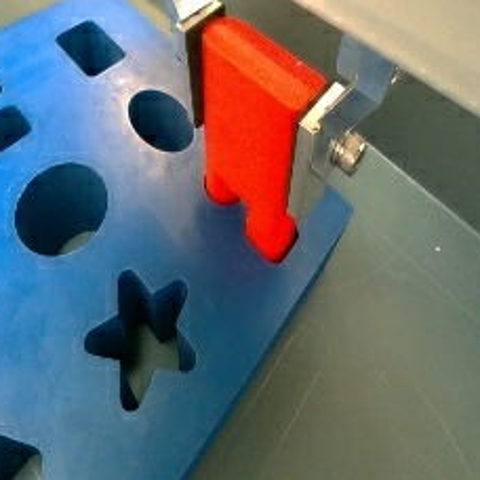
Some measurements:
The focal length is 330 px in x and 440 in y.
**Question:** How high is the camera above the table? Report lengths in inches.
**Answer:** 8

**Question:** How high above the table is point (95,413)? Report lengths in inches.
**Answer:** 2

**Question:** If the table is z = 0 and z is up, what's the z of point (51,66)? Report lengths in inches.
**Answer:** 2

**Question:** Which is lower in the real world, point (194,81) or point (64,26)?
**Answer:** point (64,26)

